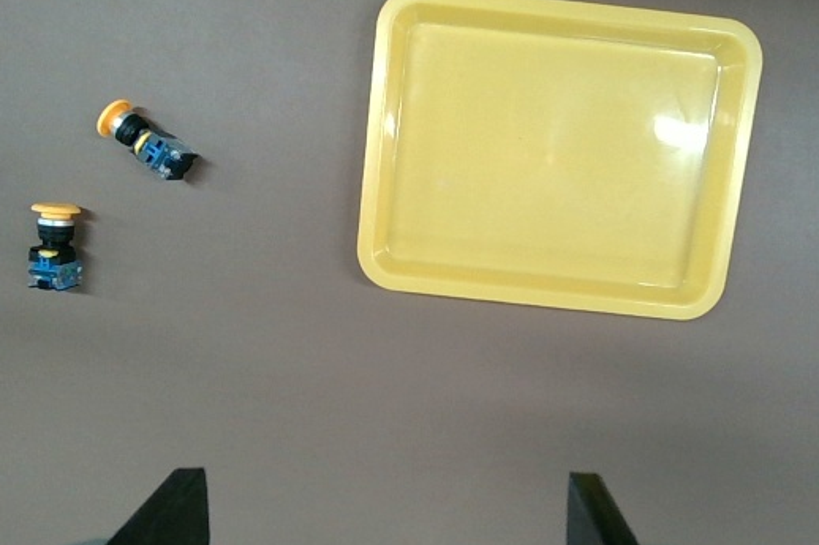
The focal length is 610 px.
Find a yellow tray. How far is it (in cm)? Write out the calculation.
Pixel: (558, 142)
Opposite edges: (367, 133), (741, 173)
Size in pixels = sqrt((741 - 367)^2 + (173 - 133)^2) = 376 px
Actual size ≈ 33.5 cm
Depth = focal length * actual size / size in pixels = 610 * 33.5 / 376 = 54.3 cm
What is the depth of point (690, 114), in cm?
55.5
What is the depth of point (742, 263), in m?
0.569
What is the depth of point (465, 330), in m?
0.582
